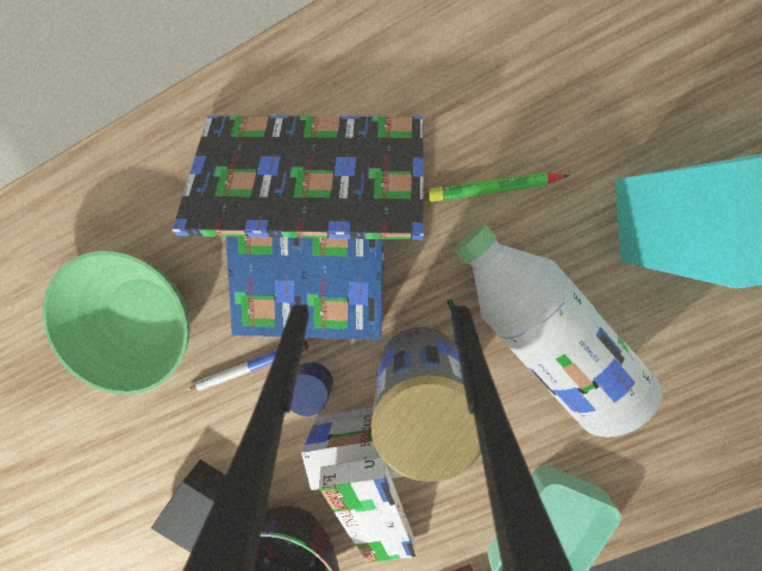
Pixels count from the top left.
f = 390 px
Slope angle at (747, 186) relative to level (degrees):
0
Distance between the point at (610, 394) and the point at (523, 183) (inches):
6.6
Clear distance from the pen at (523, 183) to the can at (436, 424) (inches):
4.2
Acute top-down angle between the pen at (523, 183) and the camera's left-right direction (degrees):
8
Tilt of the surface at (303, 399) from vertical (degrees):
90
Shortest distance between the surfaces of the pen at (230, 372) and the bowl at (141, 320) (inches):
1.2
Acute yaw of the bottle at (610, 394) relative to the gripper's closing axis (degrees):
46
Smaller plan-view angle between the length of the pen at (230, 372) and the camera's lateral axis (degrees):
22
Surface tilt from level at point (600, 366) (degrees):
8
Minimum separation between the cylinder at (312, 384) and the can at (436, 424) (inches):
1.7
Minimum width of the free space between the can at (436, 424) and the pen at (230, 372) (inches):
2.6
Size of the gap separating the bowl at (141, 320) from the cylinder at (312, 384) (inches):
3.4
